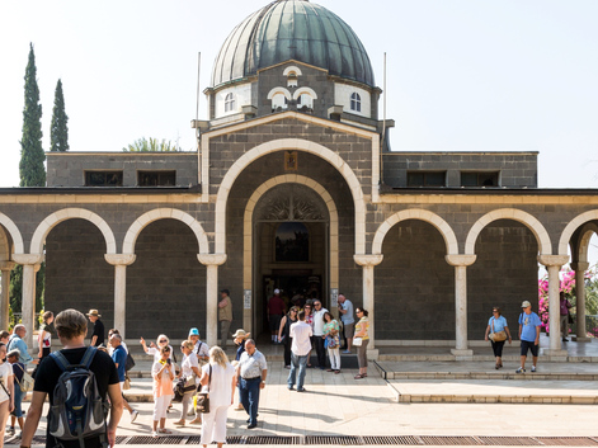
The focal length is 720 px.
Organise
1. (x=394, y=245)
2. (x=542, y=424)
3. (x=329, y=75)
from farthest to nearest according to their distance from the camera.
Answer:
(x=329, y=75) → (x=394, y=245) → (x=542, y=424)

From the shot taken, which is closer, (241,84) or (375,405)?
(375,405)

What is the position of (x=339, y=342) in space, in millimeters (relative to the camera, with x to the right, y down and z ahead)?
(1000, 2906, 17844)

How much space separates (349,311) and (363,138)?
5055 mm

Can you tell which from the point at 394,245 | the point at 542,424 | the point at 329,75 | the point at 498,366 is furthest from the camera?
the point at 329,75

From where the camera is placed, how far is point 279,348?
71.0ft

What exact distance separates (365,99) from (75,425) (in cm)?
2605

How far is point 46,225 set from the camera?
20419mm

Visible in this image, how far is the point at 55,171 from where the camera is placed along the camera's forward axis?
25.6m

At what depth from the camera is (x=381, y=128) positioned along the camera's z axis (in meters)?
29.3

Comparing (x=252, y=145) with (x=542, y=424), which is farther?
(x=252, y=145)

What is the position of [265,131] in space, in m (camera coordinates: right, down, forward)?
(-0.95, -2.68, 20.79)

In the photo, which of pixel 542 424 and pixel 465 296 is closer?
pixel 542 424

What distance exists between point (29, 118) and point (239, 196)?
63.0ft

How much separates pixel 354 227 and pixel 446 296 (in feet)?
14.1

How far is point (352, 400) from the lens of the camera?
14.3m

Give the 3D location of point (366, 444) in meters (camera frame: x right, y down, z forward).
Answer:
(0.99, 3.24, 10.65)

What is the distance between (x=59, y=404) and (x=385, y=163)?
21289 millimetres

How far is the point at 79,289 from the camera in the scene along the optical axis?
2400cm

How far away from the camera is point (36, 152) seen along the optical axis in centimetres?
3765

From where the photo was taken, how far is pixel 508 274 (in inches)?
945

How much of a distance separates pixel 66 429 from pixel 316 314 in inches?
505

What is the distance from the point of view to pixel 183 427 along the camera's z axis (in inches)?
471
